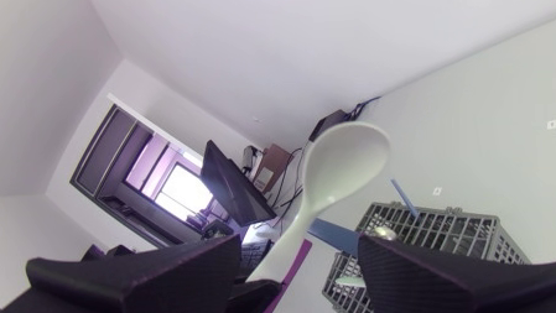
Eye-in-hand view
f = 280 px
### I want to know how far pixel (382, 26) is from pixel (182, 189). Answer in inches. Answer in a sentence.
From pixel (382, 26) to pixel (182, 189) it is 129.5in.

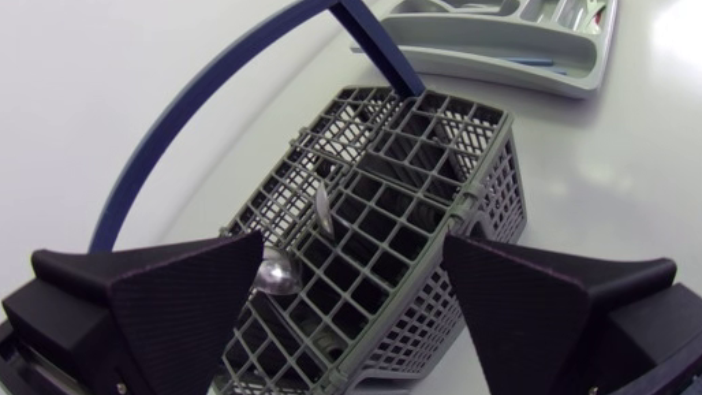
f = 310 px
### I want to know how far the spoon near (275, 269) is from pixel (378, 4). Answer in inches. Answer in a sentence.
From the spoon near (275, 269) to pixel (378, 4) it is 28.1in.

